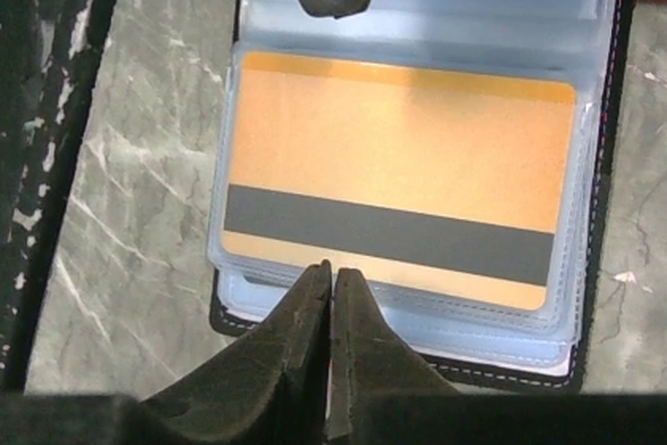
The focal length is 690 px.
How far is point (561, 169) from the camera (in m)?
0.160
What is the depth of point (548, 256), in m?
0.164
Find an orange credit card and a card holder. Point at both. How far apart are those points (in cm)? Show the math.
Orange credit card: pixel (402, 161), depth ≈ 17.2 cm
Card holder: pixel (421, 115), depth ≈ 16.9 cm
Offset across the image ≈ 1.2 cm
Depth offset = 17.2 − 16.9 = 0.3 cm
Total distance = √(offset across the image² + depth offset²) = √(1.2² + 0.3²) = 1.2 cm
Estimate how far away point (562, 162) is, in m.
0.160
